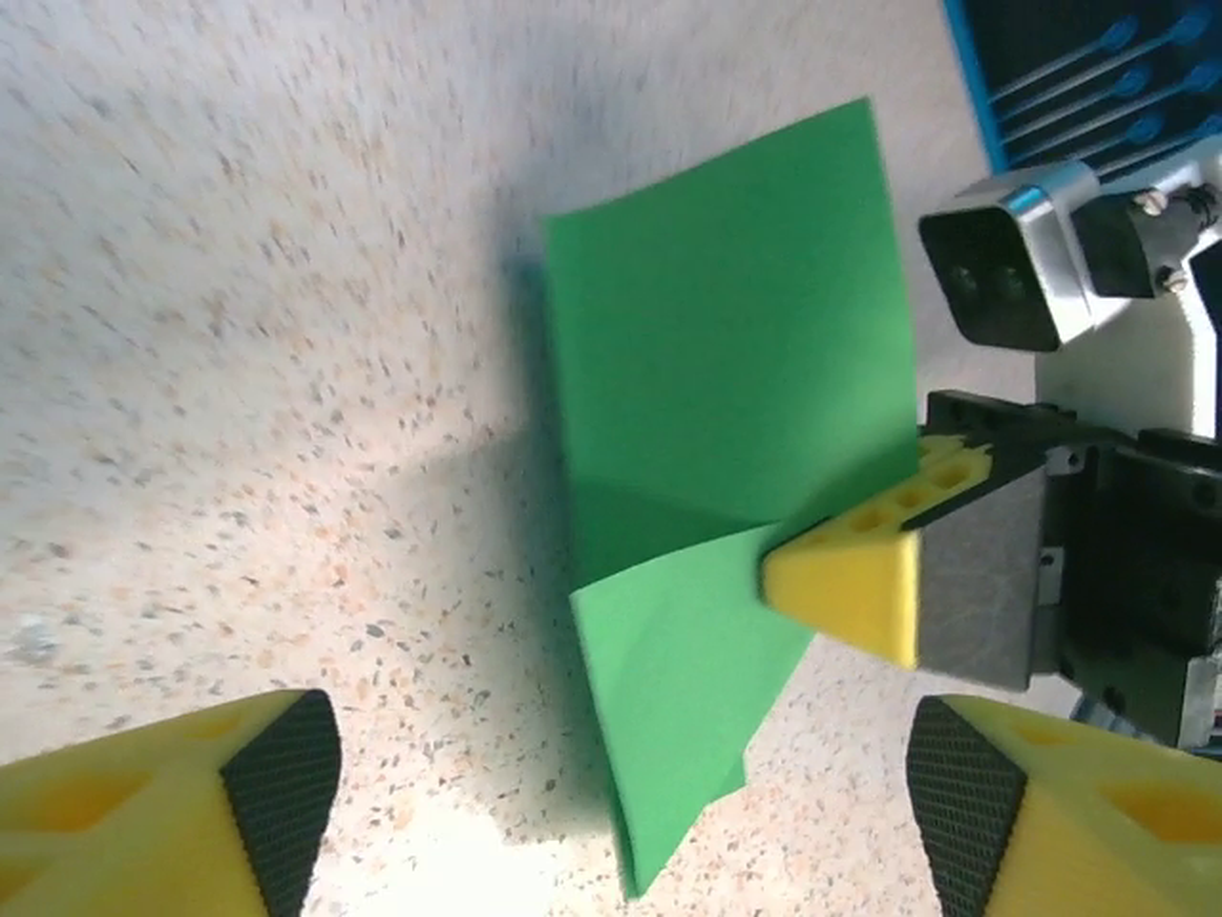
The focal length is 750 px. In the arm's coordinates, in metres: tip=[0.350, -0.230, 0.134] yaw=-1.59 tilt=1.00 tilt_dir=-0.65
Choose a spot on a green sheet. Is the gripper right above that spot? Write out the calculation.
Green sheet: pixel (732, 339)
Spot straight below the gripper: (288, 697)
Error right in the image ~ 0.076 m
Error up in the image ~ 0.090 m
Image right, in the arm's axes = (cos(yaw), sin(yaw)) = (cos(-1.59), sin(-1.59)) = (-0.019, -1.000)
Image up, in the arm's axes = (-sin(yaw), cos(yaw)) = (1.000, -0.019)
Move = error right * image right + error up * image up = 0.076 * (-0.019, -1.000) + 0.090 * (1.000, -0.019) = (0.089, -0.078) m
New position = tip + move = (0.350, -0.230) + (0.089, -0.078) = (0.439, -0.308) m
Length of the move = sqrt(0.089**2 + (-0.078)**2) = 0.118 m
Lined up (within 0.02 m)? 0.118 >= 0.02, so no
